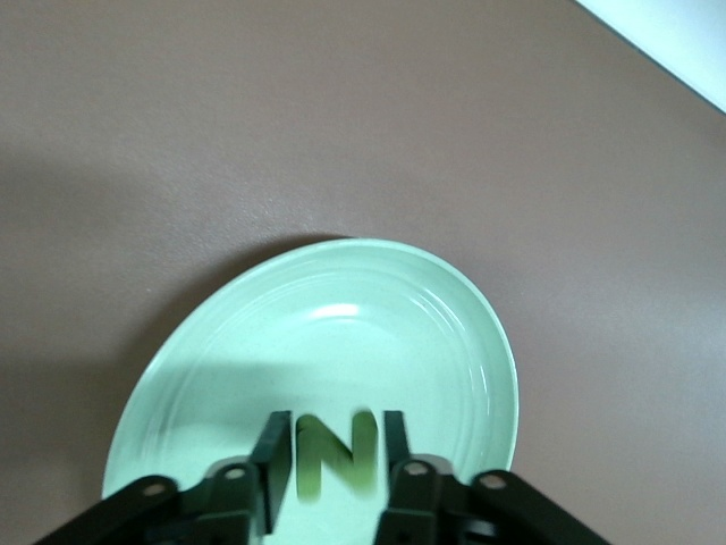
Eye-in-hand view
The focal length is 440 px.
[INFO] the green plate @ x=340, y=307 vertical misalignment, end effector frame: up by 40 mm
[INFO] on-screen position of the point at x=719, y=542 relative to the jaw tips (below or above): below
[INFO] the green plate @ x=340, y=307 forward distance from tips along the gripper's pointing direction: 44 mm
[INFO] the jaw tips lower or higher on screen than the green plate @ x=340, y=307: lower
